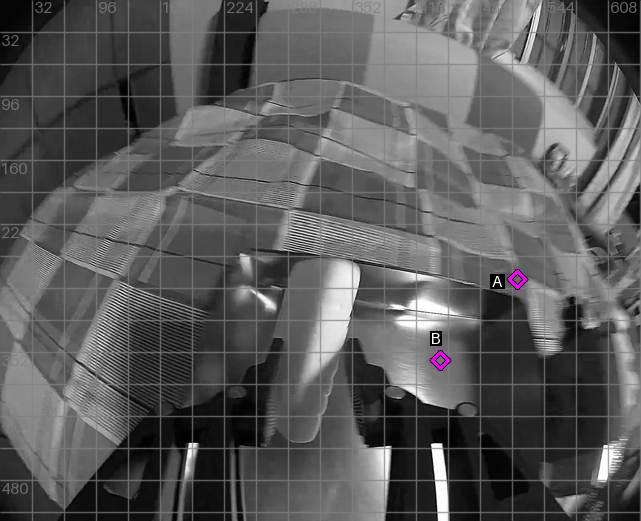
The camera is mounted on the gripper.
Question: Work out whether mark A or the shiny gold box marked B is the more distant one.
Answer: Mark A.

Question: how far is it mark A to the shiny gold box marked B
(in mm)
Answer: 196 mm.

